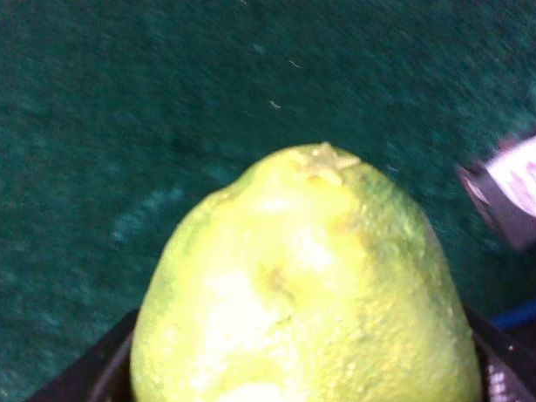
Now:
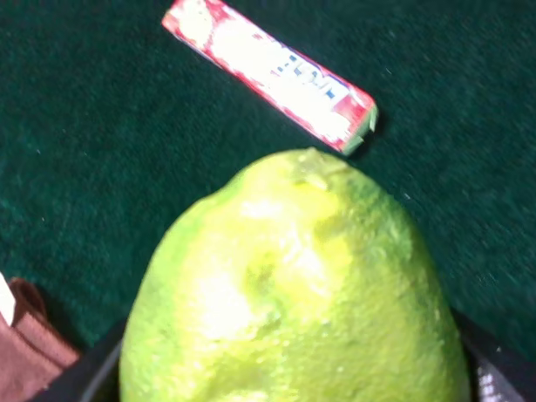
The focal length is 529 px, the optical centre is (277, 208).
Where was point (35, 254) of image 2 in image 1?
out of view
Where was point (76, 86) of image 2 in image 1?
out of view
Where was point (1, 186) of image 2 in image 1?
out of view
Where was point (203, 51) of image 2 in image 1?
out of view
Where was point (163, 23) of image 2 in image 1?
out of view
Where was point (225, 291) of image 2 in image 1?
moved
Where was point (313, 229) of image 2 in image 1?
moved
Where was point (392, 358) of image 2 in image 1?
moved
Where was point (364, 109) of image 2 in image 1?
out of view
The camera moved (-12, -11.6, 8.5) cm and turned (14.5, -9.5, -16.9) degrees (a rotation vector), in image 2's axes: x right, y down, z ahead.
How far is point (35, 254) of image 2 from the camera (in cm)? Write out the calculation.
Same point in image 1: out of view, so can't triangulate
Depth by eye ≈ 31.2 cm
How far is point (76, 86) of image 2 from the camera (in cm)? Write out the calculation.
Same point in image 1: out of view, so can't triangulate
Depth by eye ≈ 32.4 cm
